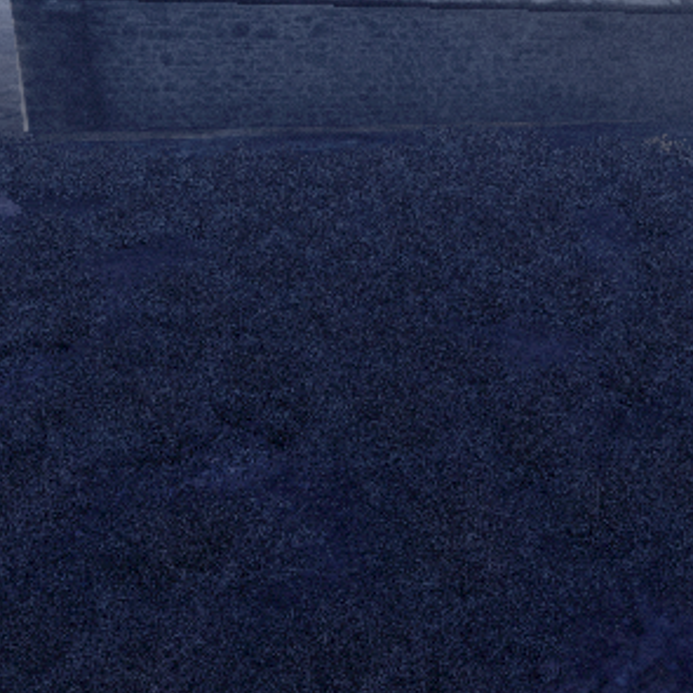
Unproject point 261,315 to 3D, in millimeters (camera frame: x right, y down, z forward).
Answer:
(-701, -318, 6959)

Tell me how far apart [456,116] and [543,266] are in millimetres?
11022

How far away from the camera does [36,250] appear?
9.14m

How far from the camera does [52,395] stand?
596 centimetres

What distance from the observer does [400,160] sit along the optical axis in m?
12.1

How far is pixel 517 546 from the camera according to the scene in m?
4.61

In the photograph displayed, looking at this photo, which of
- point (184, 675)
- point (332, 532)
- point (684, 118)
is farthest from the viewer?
point (684, 118)

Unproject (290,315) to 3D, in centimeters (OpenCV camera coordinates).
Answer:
(-47, -32, 710)

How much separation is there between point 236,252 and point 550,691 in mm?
5921

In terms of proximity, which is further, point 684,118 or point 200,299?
point 684,118

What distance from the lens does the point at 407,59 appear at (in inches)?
663

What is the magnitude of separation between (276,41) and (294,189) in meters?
7.71

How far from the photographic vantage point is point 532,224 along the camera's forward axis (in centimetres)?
899

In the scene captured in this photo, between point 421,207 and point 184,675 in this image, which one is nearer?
point 184,675

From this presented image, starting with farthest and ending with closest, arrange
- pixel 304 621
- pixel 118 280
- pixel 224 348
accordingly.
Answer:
pixel 118 280
pixel 224 348
pixel 304 621

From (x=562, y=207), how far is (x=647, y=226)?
48.8 inches

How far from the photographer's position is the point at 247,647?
4.13 meters

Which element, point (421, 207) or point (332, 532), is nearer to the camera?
point (332, 532)

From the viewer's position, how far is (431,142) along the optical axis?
1467 cm

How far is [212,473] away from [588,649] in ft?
9.30

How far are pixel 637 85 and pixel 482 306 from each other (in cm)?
1333

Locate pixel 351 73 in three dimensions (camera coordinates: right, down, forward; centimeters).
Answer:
(10, -633, 1689)

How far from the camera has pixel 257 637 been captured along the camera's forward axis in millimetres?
4169
